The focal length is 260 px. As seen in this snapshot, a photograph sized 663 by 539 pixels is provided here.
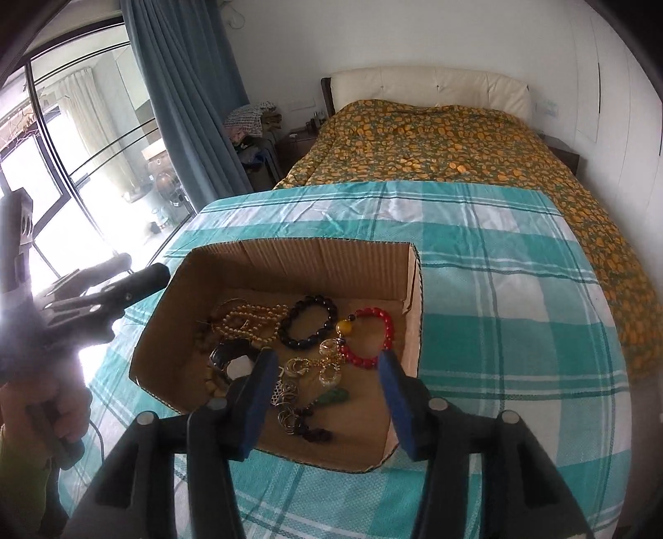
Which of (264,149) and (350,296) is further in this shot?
(264,149)

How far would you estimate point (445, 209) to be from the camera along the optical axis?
40.0 cm

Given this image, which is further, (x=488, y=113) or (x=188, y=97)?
(x=488, y=113)

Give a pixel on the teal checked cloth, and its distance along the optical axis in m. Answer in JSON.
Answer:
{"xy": [497, 290], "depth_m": 0.271}

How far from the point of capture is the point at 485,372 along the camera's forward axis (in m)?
0.215

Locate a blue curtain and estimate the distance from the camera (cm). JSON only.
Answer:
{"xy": [187, 104], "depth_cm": 115.6}

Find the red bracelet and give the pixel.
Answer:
[375,336]

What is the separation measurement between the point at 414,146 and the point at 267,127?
132.2 cm

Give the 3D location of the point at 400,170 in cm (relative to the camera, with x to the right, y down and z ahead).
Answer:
(36.6, -57.4, 112.9)

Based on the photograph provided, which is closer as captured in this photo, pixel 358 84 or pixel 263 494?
pixel 263 494

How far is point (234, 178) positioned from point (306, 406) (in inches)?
73.08

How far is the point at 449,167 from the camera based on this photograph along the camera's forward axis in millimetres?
1067

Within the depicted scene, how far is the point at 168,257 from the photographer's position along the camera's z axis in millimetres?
513

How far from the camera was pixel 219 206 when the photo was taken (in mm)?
625

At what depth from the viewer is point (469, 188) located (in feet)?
1.420

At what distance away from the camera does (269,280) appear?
1.089 feet

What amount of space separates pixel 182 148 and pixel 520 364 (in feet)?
6.152

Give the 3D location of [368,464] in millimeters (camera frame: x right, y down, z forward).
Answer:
(38, 159, 187)

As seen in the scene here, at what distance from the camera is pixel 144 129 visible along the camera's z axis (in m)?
1.241

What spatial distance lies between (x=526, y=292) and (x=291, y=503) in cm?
36.2
